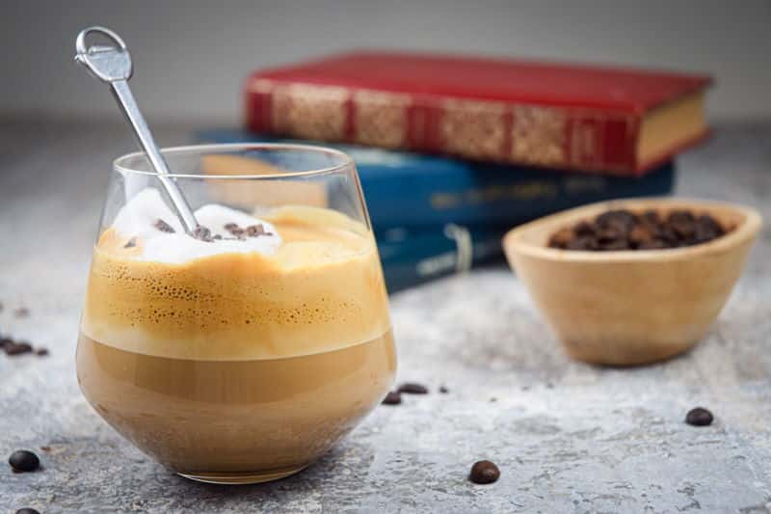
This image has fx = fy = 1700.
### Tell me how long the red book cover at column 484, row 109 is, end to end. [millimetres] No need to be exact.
214 mm.

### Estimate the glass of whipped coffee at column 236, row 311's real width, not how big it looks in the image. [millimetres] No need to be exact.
88 mm.

